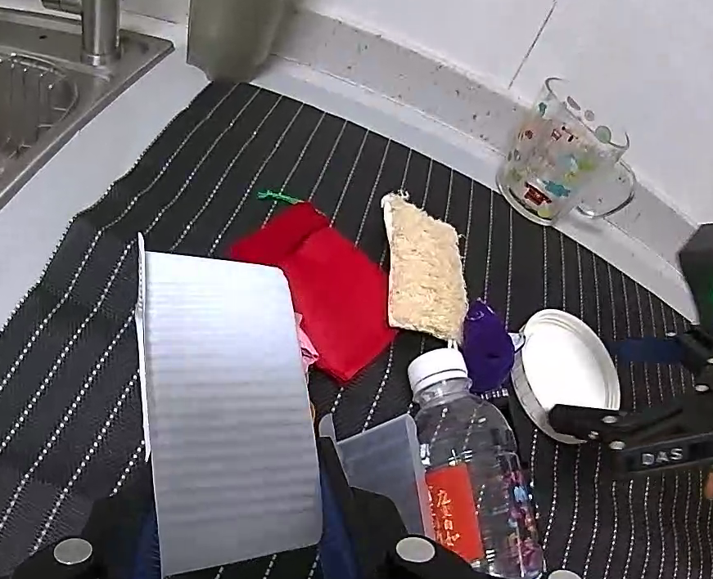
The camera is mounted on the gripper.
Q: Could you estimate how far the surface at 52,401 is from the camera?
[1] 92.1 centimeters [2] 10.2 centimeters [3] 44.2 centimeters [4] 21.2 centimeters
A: 4
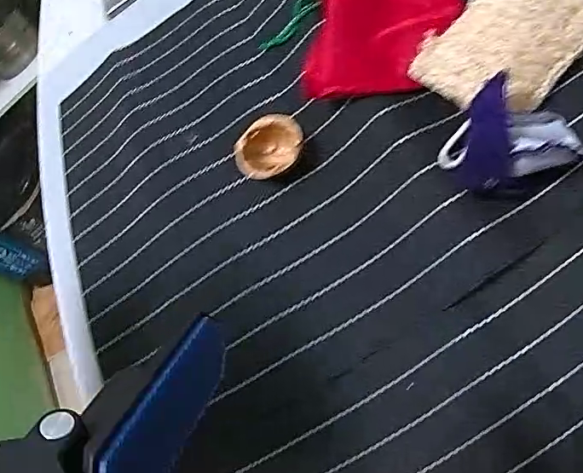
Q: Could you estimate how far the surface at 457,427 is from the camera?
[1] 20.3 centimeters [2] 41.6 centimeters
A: 1
